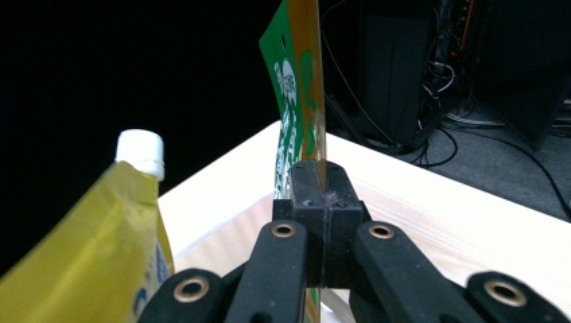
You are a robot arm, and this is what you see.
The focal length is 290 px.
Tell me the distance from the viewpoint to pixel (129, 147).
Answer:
5.1 inches
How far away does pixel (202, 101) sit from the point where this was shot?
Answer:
37.5 inches
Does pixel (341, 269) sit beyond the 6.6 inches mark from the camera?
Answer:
no
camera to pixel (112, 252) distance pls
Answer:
3.5 inches
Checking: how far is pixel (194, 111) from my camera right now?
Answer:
37.0 inches
